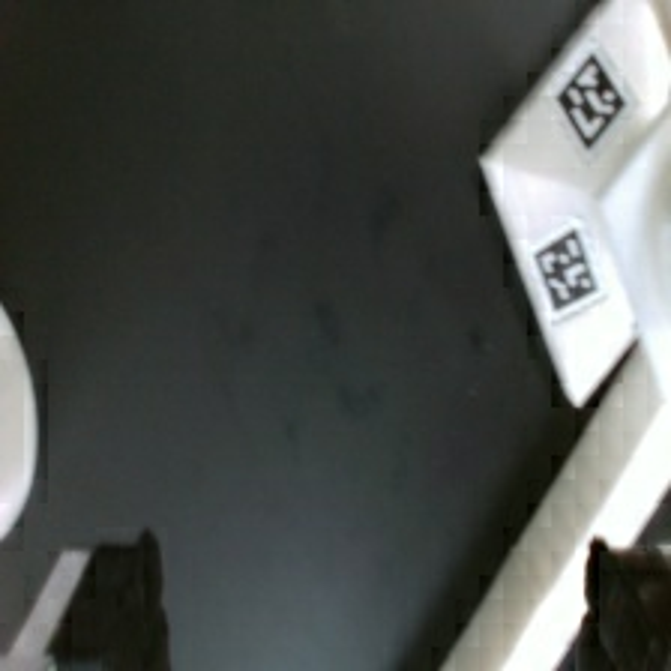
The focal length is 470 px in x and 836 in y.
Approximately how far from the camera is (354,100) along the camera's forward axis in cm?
22.0

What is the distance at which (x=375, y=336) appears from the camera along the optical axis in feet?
0.78

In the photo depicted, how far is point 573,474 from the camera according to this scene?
0.24 m

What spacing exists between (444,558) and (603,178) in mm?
132

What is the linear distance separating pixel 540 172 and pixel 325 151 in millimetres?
99

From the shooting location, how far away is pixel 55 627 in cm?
6.9

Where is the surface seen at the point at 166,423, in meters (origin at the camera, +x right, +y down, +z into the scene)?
(-0.087, 0.026, 0.236)

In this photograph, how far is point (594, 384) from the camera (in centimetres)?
23.9

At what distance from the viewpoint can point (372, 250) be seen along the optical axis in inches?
9.10

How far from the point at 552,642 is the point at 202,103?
0.22 meters

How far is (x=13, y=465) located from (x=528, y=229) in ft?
0.81

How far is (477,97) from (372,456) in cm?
11.2

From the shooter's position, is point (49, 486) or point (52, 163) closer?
point (52, 163)

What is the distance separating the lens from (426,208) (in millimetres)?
230

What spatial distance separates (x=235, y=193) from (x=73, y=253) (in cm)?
7.6

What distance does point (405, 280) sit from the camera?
234 mm

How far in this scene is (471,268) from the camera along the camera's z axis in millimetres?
236

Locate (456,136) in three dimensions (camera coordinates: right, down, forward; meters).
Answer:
(0.056, -0.052, 0.226)

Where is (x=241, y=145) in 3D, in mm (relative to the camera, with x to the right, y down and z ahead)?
(-46, -48, 219)

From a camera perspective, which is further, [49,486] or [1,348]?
[49,486]
